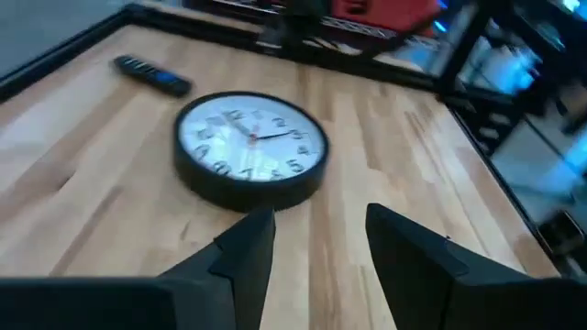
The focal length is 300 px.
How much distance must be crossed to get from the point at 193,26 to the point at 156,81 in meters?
0.27

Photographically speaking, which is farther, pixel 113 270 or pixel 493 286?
pixel 113 270

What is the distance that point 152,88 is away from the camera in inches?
20.14

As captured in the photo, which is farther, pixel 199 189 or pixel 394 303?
pixel 199 189

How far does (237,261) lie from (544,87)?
37.18 inches

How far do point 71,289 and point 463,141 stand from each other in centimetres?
72.5

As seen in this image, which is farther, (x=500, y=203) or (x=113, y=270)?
(x=500, y=203)

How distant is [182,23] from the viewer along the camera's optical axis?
2.250 ft

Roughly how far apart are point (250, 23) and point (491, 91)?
25.22 inches

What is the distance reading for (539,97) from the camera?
0.74 meters

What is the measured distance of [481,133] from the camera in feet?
2.62

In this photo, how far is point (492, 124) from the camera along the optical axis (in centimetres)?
78.3

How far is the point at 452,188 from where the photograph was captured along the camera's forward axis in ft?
1.66

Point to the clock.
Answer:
(249, 157)

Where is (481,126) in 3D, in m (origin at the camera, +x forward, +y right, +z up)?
(0.785, 0.494, 0.112)

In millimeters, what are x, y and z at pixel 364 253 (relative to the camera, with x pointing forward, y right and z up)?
(364, 85, -105)

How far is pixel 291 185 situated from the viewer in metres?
0.37

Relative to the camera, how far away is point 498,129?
794 millimetres
